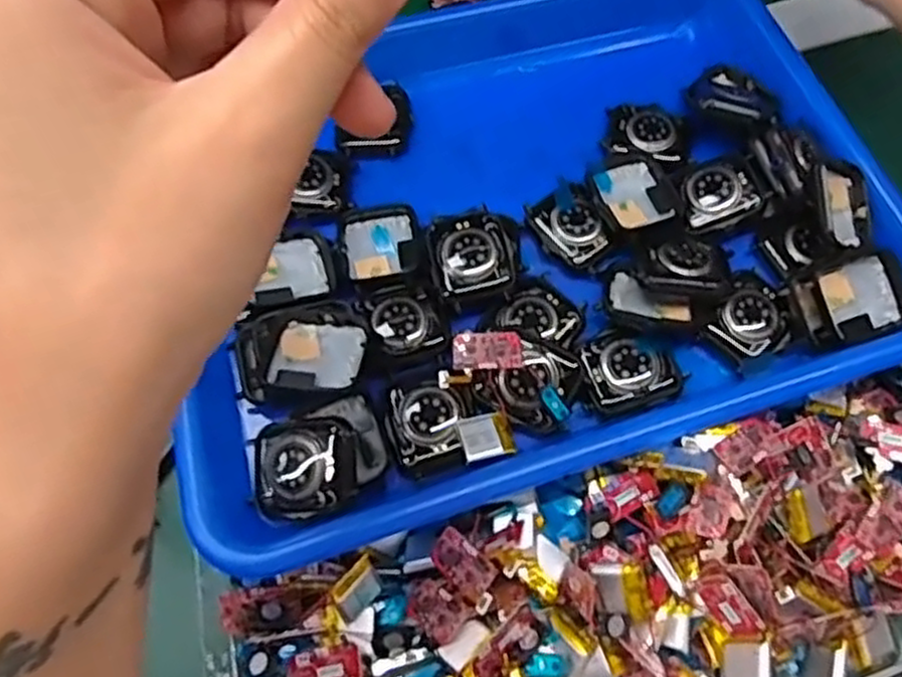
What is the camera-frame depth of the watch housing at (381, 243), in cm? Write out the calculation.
Edges: (340, 250), (423, 250)
Actual size across the line of sight ~ 3.8 cm
Size in the image = 423 - 340 = 83 px
Focal length ~ 750 px
Depth = focal length * actual size / size in the image = 750 * 3.8 / 83 = 34.3 cm
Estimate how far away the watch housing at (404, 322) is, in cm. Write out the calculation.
Edges: (369, 333), (443, 314)
Actual size across the line of sight ~ 3.3 cm
Size in the image = sqrt((443 - 369)**2 + (333 - 314)**2) = 76 px
Depth = focal length * actual size / size in the image = 750 * 3.3 / 76 = 32.6 cm
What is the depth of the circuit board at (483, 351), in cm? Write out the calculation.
Edges: (452, 352), (522, 349)
Actual size across the line of sight ~ 2.9 cm
Size in the image = sqrt((522 - 452)**2 + (352 - 349)**2) = 70 px
Depth = focal length * actual size / size in the image = 750 * 2.9 / 70 = 31.1 cm
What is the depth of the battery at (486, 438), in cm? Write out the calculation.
Edges: (460, 444), (511, 432)
Actual size across the line of sight ~ 2.1 cm
Size in the image = sqrt((511 - 460)**2 + (444 - 432)**2) = 52 px
Depth = focal length * actual size / size in the image = 750 * 2.1 / 52 = 30.3 cm
